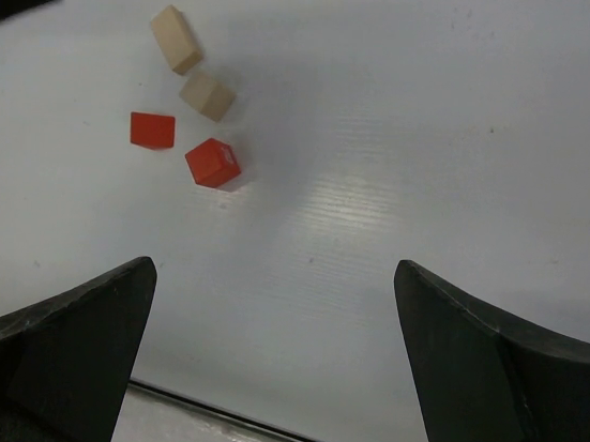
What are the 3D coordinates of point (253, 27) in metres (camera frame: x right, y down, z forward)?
(-0.037, -0.170, 0.364)

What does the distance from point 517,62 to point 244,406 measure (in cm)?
33.3

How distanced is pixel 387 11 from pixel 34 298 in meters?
0.44

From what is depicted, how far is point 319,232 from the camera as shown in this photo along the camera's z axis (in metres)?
0.33

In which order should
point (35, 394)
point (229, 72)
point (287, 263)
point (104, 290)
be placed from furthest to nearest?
point (229, 72)
point (287, 263)
point (104, 290)
point (35, 394)

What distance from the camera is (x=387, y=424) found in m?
0.31

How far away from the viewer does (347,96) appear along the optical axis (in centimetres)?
33.0

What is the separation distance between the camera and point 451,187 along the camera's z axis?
29.9cm

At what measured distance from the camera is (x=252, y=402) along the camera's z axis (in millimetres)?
347

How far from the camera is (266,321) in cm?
34.5

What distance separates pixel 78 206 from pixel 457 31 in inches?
15.06

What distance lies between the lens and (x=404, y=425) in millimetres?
303

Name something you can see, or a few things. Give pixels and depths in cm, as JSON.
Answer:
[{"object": "red cube", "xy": [213, 162], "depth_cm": 33.7}, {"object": "slab", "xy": [174, 39], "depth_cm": 37.7}]

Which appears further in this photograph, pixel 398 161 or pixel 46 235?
pixel 46 235

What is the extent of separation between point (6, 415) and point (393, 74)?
0.31m

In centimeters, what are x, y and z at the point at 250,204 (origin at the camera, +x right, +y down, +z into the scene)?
(-3.8, -1.4, 35.6)

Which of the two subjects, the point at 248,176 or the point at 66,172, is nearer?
the point at 248,176

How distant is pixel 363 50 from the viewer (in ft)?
1.07
